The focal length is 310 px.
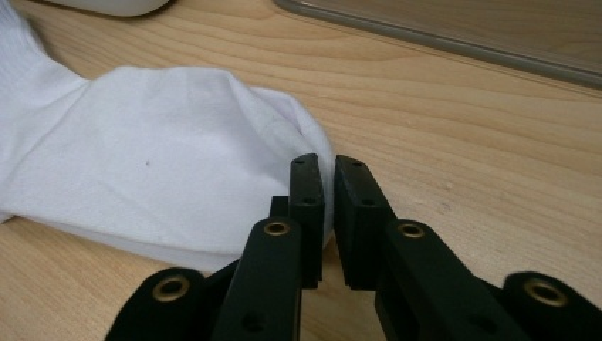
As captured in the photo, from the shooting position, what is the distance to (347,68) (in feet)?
0.524

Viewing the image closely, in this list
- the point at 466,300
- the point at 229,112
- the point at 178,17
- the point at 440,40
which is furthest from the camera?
the point at 178,17

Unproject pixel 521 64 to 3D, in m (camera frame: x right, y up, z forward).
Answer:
(0.108, 0.052, 0.150)

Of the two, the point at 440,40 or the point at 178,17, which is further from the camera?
the point at 178,17

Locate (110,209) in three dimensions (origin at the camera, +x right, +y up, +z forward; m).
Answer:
(-0.066, -0.014, 0.107)

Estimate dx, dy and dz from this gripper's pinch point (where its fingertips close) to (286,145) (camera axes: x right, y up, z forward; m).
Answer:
(-0.014, 0.016, 0.006)

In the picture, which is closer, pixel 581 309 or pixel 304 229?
pixel 581 309

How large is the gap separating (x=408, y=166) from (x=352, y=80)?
0.055 meters

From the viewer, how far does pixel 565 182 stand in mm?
118

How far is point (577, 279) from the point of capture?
0.101 m

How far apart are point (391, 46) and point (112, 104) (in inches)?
5.63

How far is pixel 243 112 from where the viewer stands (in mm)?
130

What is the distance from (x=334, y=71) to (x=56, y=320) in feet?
0.515

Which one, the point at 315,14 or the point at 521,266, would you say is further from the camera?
the point at 315,14

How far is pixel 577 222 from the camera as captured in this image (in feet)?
0.362

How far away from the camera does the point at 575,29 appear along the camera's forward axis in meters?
0.156

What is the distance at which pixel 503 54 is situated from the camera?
0.505 ft

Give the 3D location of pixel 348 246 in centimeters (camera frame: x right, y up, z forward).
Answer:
(1.2, -1.9, 7.9)

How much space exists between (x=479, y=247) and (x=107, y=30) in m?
0.242

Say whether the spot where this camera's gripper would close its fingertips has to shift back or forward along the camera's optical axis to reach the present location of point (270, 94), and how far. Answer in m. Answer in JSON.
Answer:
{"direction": "forward", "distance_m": 0.030}

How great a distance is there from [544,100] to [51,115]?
232mm

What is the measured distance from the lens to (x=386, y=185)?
12.5 centimetres

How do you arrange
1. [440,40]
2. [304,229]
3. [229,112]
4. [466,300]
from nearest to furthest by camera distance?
[466,300], [304,229], [229,112], [440,40]

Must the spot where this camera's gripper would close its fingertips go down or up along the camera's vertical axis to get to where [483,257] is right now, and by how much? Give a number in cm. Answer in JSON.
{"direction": "down", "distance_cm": 2.4}

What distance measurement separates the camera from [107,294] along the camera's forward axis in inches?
4.45

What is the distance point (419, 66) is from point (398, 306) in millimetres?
127

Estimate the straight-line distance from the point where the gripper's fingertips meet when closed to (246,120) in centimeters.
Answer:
4.5
